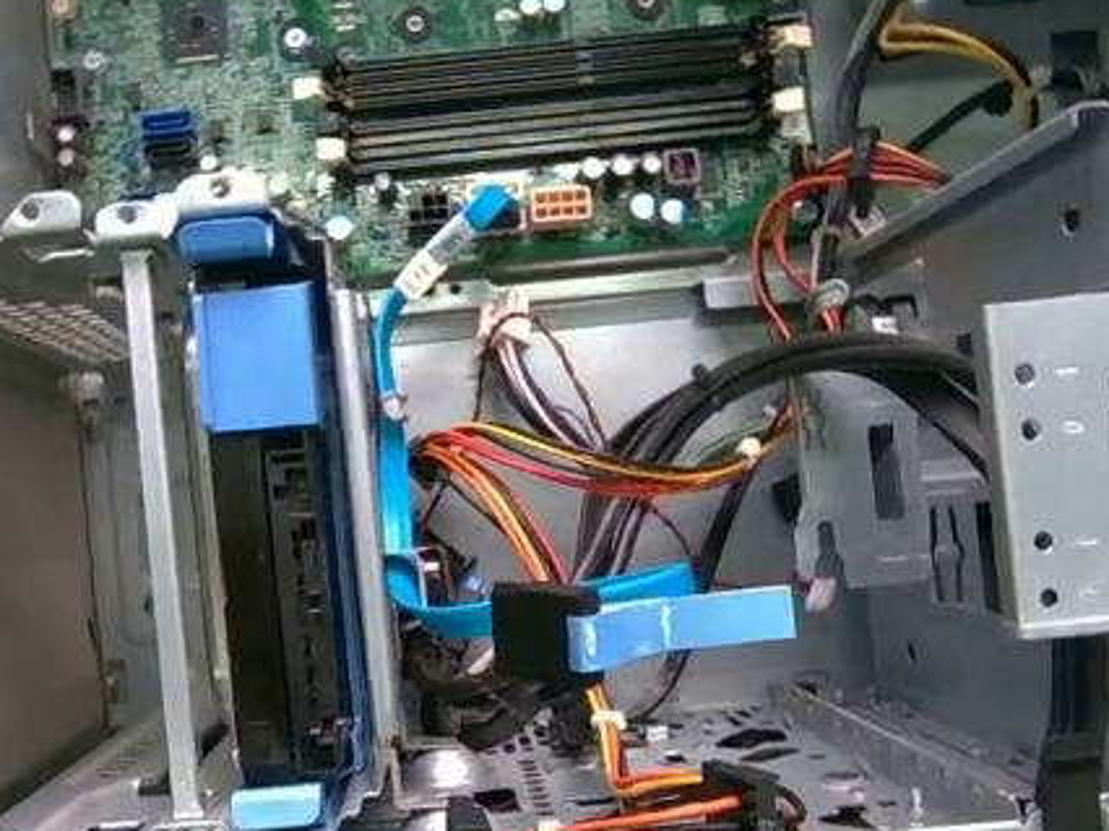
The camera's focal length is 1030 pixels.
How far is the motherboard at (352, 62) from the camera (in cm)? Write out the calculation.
True size: about 23.5 cm
Opposite edges: (53, 62), (787, 62)
Size in the image = 787 - 53 = 734 px
Depth = focal length * true size / size in the image = 1030 * 23.5 / 734 = 33.0 cm
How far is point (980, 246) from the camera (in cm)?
24.5
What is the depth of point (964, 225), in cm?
25.1
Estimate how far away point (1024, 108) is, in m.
0.287
